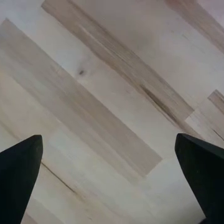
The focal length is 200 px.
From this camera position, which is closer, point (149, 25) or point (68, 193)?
point (149, 25)

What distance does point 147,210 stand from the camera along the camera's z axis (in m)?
0.23

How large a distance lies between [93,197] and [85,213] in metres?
0.02

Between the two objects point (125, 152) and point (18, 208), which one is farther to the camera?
point (125, 152)

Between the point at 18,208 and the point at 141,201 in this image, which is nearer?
the point at 18,208

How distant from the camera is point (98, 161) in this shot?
0.716 feet

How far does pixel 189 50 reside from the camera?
20.3cm

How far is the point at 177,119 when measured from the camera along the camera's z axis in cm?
21.3

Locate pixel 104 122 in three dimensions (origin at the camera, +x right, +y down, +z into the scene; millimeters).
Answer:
(-8, 11, 212)

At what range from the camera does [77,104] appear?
0.685ft

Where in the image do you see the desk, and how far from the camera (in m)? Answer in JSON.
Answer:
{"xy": [133, 93], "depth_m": 0.208}

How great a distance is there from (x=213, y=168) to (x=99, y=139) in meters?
0.14

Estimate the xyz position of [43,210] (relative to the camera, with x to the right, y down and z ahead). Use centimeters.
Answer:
(-7.8, 11.3, 22.6)

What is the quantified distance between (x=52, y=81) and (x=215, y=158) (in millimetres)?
167

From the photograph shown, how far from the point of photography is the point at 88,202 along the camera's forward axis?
0.739 feet

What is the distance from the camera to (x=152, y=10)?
19.7 centimetres

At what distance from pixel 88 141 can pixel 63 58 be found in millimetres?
89

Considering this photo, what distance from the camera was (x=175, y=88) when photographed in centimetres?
20.8
